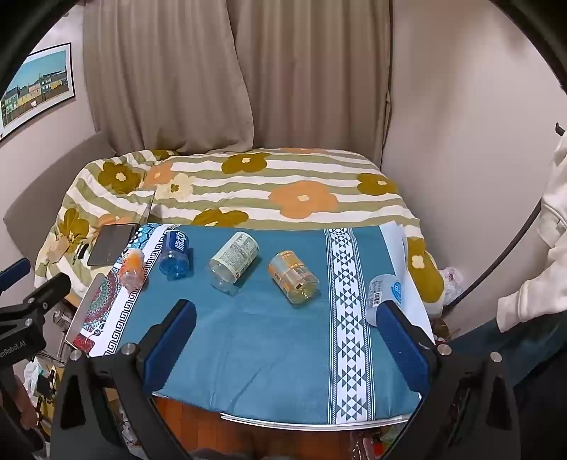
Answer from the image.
(1) As the camera sees it, how much left or right, up or down, and forward or back does the white label at <239, 251> need to travel to get to the blue label at <396, 288>?
A. 26.9 centimetres left, 6.0 centimetres up, 7.2 centimetres back
B. 26.9 centimetres right, 6.0 centimetres down, 7.2 centimetres back
C. 26.9 centimetres right, 6.0 centimetres up, 7.2 centimetres back
D. 26.9 centimetres left, 6.0 centimetres down, 7.2 centimetres back
Solution: B.
(2) Looking at the gripper camera image, is the white label at <239, 251> wider than 10 centimetres?
A. No
B. Yes
Solution: A.
